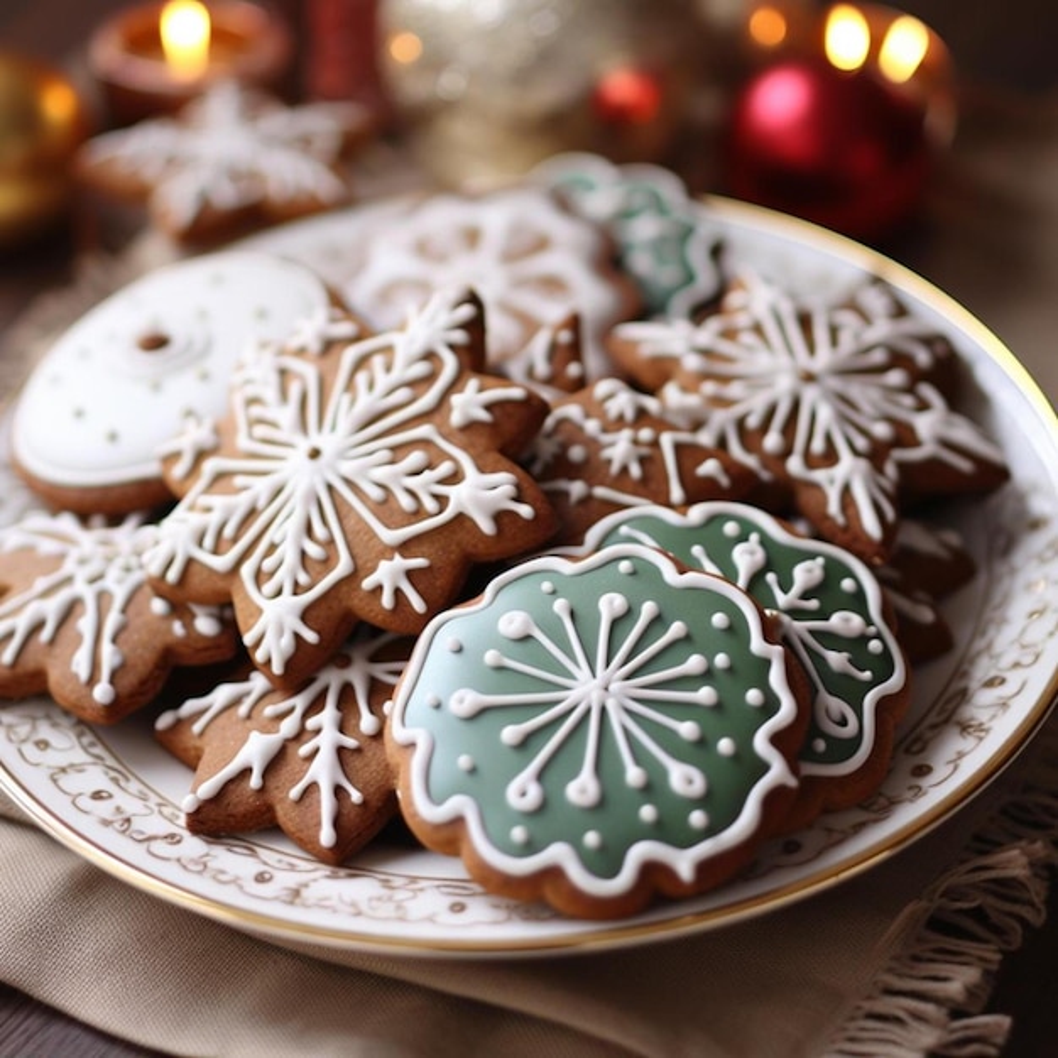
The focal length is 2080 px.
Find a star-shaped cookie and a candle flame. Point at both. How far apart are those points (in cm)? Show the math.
Star-shaped cookie: pixel (822, 401), depth: about 42.6 cm
Candle flame: pixel (903, 49), depth: about 59.1 cm
Difference in the image plane: about 11.9 cm
Depth difference = 59.1 - 42.6 = 16.5 cm
Straight-line distance = sqrt(difference in the image plane^2 + depth difference^2) = sqrt(11.9^2 + 16.5^2) = 20.3 cm
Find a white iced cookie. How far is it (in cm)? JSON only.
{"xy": [147, 374], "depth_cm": 44.6}
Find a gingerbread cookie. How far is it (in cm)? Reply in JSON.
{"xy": [597, 730], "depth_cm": 36.6}
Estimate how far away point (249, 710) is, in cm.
39.4
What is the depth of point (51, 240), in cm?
58.3
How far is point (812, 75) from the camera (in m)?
0.55
